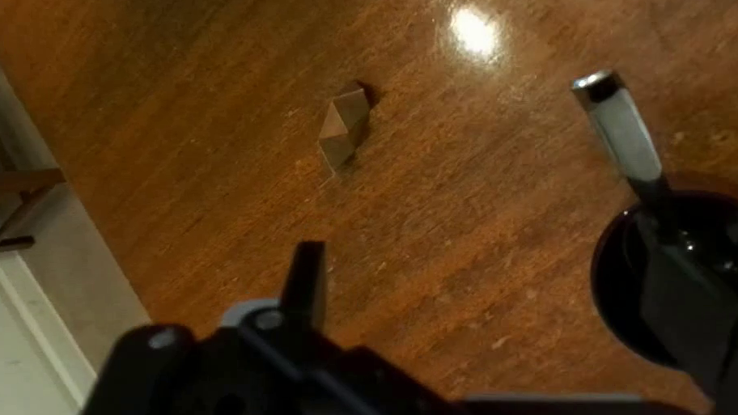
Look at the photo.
<question>what's the real distance point (125,49) to point (617,5)
(Unit: mm)</question>
<answer>Approximately 407 millimeters.</answer>
<question>Less than 140 millimeters between the lens and point (708,124)?</question>
<answer>No.</answer>
<question>depth from camera for point (235,62)
(Unit: mm)</question>
<answer>Approximately 474 millimeters.</answer>
<question>Tell me the distance from the viewpoint to point (371,112). (Unit: mm)</question>
<answer>Approximately 426 millimeters.</answer>
<question>Let me know the depth of point (65,347). (Unit: mm)</question>
<answer>Approximately 1815 millimeters.</answer>
<question>dist point (235,62) to point (65,347), in mm?</question>
<answer>Approximately 1660 millimeters.</answer>
<question>How far away does point (617,5) sit from the point where this was shot, in mm?</question>
<answer>Approximately 342 millimeters.</answer>
